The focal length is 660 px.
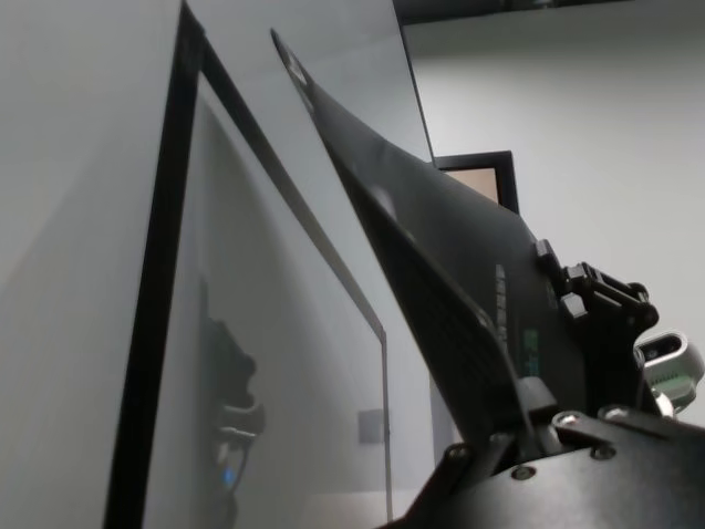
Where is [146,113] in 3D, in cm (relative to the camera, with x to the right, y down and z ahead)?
(-5.9, -4.3, 19.3)

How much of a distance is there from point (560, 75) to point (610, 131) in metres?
0.275

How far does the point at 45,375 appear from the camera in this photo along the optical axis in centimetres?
14.0

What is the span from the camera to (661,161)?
2052 mm

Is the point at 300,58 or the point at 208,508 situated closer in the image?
the point at 208,508

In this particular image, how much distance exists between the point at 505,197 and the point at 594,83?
20.72 inches

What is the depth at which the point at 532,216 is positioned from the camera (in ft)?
6.786

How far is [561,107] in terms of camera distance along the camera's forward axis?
7.244 feet

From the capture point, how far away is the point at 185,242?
206mm

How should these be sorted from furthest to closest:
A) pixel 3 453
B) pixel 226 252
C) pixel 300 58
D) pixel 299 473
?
pixel 300 58 > pixel 299 473 > pixel 226 252 > pixel 3 453

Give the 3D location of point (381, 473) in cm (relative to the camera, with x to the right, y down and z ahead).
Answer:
(1.9, 13.9, 44.0)

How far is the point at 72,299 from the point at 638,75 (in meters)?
2.365

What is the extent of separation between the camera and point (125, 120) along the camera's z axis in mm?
181

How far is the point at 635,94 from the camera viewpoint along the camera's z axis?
2.172 metres

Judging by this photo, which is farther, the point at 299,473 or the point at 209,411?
the point at 299,473

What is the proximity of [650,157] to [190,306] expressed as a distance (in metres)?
2.126

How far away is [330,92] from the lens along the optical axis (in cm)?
42.0
